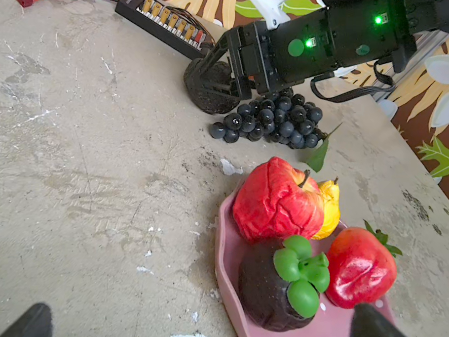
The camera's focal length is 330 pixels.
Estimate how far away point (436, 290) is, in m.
0.43
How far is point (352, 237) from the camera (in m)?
0.32
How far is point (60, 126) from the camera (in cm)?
28.7
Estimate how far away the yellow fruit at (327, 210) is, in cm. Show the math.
Physical size ≈ 5.4 cm
Opposite edges: (324, 238), (332, 180)
Size in pixels = √((332 - 324)² + (238 - 180)²) = 59 px
Depth = focal length × physical size / size in pixels = 330 × 5.4 / 59 = 30.2 cm
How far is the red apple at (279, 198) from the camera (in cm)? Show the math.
Physical size ≈ 7.3 cm
Opposite edges: (234, 204), (320, 193)
Size in pixels = √((320 - 234)² + (204 - 193)²) = 87 px
Depth = focal length × physical size / size in pixels = 330 × 7.3 / 87 = 27.7 cm
